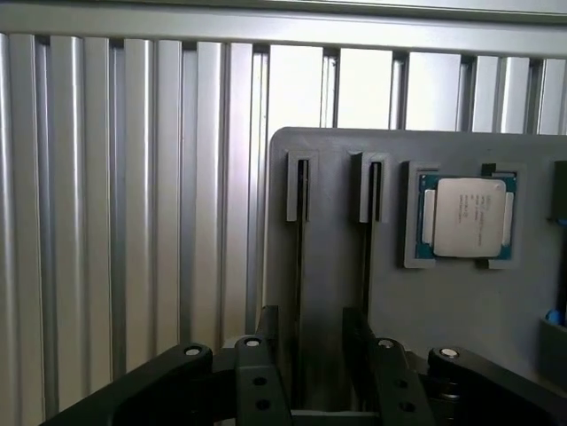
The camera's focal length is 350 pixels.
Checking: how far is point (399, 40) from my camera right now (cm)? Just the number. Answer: 19.8
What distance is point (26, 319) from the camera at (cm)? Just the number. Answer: 20.4
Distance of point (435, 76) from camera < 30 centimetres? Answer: yes
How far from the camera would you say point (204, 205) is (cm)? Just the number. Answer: 20.2
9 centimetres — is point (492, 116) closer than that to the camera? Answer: no
